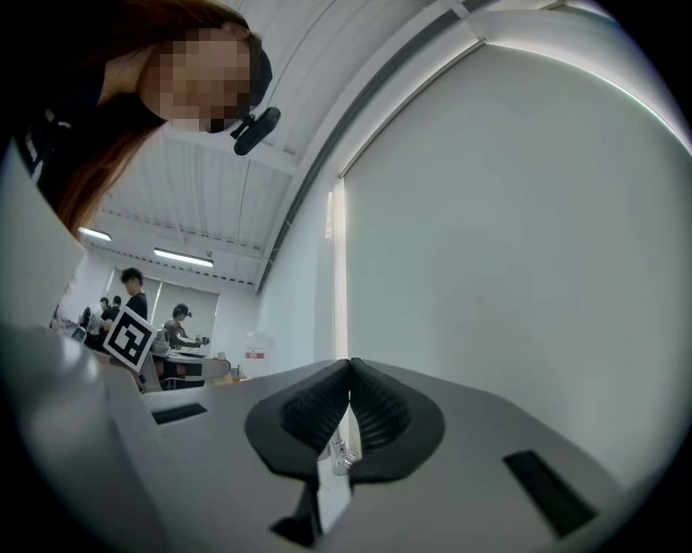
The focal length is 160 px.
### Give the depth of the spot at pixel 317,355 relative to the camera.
That's 0.7 metres.

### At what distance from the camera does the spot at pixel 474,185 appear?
Depth: 0.4 metres.

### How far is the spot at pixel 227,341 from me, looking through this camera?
About 3.6 metres from the camera.

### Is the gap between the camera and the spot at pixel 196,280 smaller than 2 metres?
no

